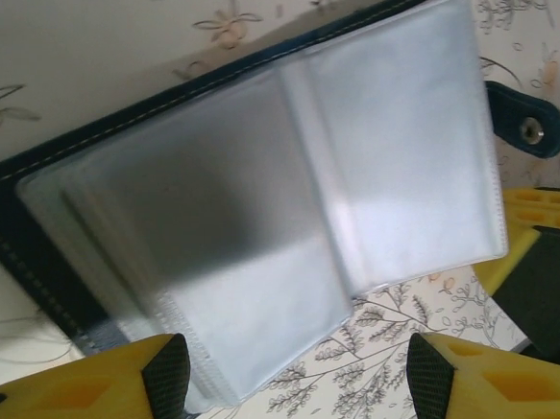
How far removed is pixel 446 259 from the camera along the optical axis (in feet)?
0.464

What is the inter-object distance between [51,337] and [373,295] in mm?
124

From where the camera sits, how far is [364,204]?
13.2 cm

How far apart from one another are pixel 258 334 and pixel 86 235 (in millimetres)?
64

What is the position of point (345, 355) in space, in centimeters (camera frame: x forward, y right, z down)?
(17.2, 3.0, 6.8)

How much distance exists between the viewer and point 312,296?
136 mm

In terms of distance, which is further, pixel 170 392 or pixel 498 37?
pixel 498 37

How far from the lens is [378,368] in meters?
0.188

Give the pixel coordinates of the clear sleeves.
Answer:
[394, 146]

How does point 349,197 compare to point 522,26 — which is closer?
point 349,197

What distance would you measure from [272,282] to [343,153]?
1.92 inches

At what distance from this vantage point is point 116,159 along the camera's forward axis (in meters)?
0.092

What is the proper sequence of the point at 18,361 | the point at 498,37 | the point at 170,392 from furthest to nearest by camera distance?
1. the point at 498,37
2. the point at 18,361
3. the point at 170,392

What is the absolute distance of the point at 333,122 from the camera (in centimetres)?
11.8

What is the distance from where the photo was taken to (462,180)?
0.131 meters

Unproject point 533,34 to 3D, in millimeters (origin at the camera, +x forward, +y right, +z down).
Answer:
(173, 120, -83)

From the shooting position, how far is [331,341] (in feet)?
0.540

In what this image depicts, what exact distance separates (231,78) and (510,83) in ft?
0.467
